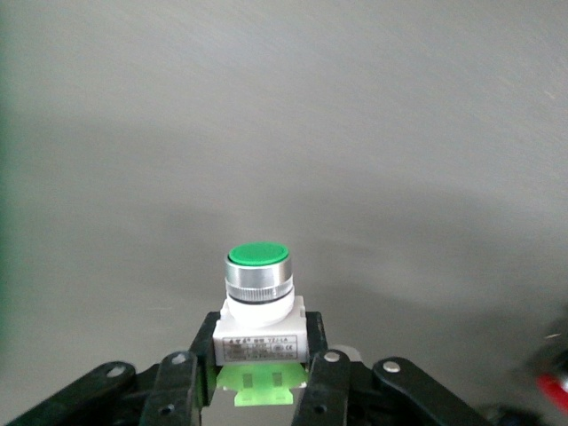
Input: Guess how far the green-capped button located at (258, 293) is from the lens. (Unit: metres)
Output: 0.13 m
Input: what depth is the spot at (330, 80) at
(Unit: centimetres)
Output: 20 cm
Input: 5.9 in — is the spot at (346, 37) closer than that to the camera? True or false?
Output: false
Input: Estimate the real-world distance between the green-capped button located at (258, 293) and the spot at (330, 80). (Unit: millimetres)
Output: 131 mm
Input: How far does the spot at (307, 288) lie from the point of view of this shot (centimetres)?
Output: 23 cm
